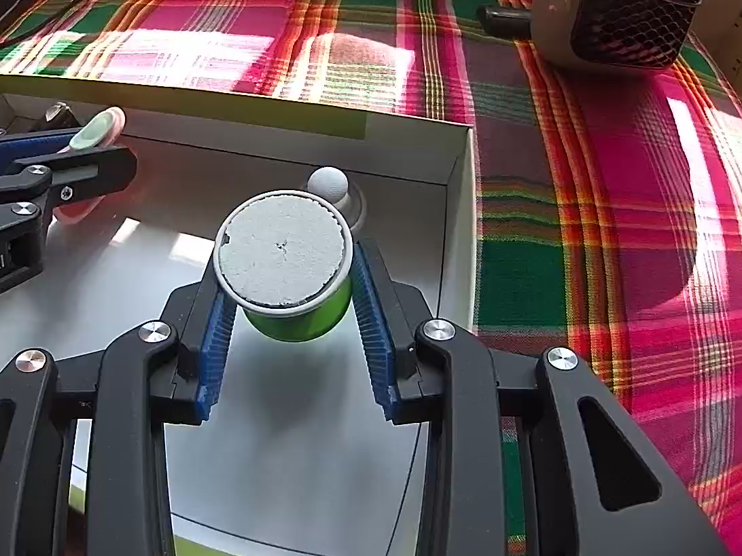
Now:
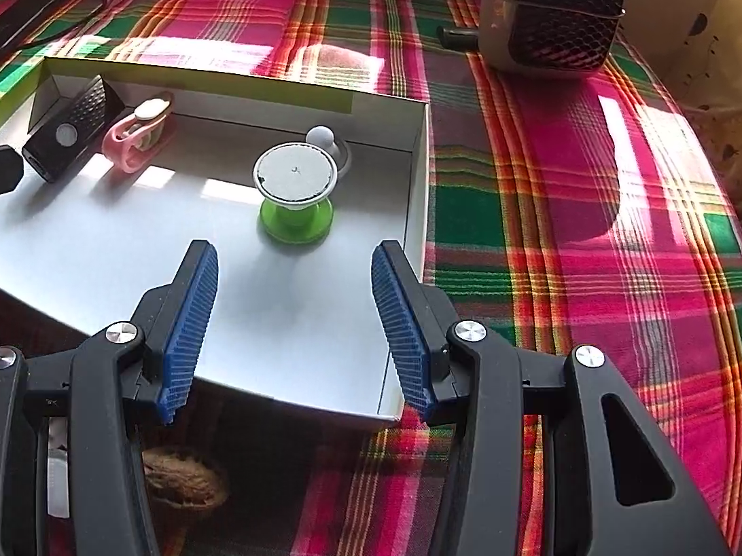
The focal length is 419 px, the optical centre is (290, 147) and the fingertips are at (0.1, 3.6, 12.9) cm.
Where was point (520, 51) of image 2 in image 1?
[585, 44]
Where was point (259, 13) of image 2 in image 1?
out of view
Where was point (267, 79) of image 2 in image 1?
[258, 97]
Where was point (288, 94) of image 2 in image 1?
[285, 115]
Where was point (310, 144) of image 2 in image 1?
[313, 195]
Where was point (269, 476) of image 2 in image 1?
out of view
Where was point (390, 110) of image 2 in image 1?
[419, 135]
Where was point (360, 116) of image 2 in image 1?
[378, 142]
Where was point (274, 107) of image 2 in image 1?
[268, 132]
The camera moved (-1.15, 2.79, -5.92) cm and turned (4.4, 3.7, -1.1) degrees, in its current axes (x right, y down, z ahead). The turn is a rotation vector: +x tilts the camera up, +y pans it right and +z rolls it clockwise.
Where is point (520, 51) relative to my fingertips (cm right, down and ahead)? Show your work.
Match in image 1: (585, 44)
Lens distortion: too large to triangulate
Estimated depth ≈ 25.1 cm
Right of the camera ≈ 15.8 cm
Down from the camera ≈ -6.6 cm
Offset = (right, down, depth) - fingertips = (15.8, -6.6, 25.1) - (0.1, 3.6, 12.9) = (15.7, -10.2, 12.2) cm
If I closed now, would that point be between the fingertips? no
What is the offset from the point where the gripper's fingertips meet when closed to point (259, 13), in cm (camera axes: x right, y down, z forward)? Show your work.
Match in image 1: out of view, so can't triangulate
Estimated depth ≈ 33.9 cm
Right of the camera ≈ -2.6 cm
Down from the camera ≈ -11.3 cm
Offset = (right, down, depth) - fingertips = (-2.6, -11.3, 33.9) - (0.1, 3.6, 12.9) = (-2.7, -14.9, 21.0) cm
If I closed now, would that point be between the fingertips? no
